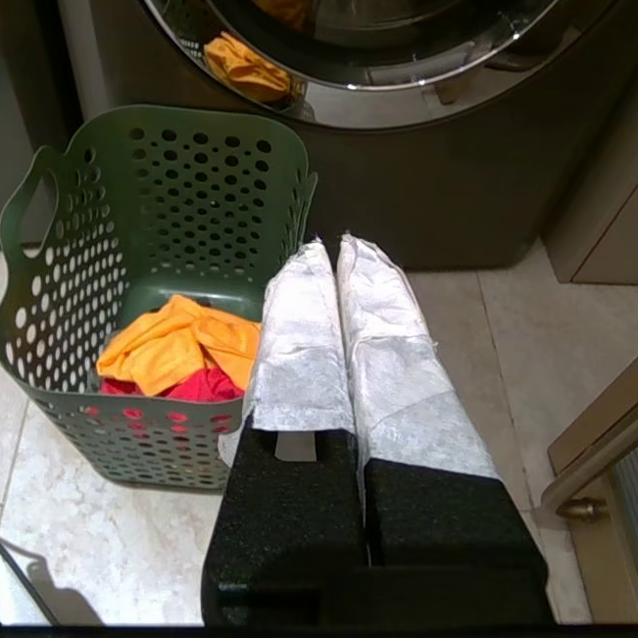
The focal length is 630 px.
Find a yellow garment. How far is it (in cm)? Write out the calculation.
Location: (242, 68)
Opposite edges: (206, 44), (286, 97)
Apparent size = sqrt((286 - 206)^2 + (97 - 44)^2) = 96 px
Physical size: about 11.0 cm
Depth = focal length * physical size / apparent size = 630 * 11.0 / 96 = 72.2 cm
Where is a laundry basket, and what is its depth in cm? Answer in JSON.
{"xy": [181, 183], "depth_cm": 85.9}
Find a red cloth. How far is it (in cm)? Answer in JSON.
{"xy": [207, 386], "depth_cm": 66.8}
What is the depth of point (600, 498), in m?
0.757
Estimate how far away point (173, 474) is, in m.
0.749
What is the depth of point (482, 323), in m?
1.010
